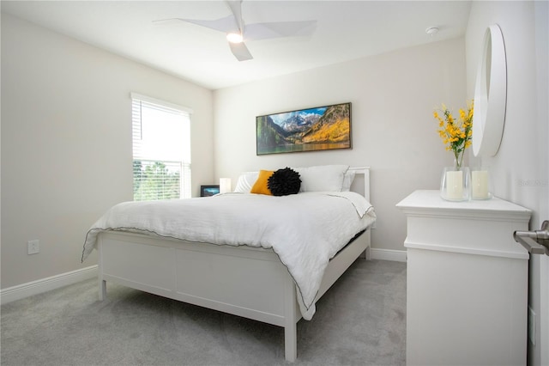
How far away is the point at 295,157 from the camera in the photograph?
3752 mm

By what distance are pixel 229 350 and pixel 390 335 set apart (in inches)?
37.1

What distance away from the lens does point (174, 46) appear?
296 cm

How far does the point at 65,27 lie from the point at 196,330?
2.86 m

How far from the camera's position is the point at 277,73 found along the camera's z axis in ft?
12.3

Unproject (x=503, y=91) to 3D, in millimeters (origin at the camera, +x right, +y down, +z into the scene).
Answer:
(1082, -431, 1310)

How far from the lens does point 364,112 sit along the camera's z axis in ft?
10.9

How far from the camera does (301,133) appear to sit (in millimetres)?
3666

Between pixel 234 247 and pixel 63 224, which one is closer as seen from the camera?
pixel 234 247

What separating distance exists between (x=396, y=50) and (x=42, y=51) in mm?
3551

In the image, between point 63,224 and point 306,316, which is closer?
point 306,316

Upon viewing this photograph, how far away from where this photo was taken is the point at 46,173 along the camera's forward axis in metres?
2.52

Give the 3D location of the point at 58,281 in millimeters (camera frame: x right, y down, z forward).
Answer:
(-1992, 907, 2564)

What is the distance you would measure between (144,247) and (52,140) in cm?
152

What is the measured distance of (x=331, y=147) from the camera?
3461 mm

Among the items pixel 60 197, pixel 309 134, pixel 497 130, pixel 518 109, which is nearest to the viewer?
pixel 518 109

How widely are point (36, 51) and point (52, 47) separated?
15 cm

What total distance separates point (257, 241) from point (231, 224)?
21 cm

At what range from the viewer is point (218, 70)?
3.61 m

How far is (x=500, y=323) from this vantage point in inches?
39.9

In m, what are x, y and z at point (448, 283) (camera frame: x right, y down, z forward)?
(0.68, 0.39, 1.09)

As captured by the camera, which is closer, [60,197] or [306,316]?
[306,316]

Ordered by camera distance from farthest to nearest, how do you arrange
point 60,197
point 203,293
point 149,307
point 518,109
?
point 60,197 > point 149,307 > point 203,293 > point 518,109
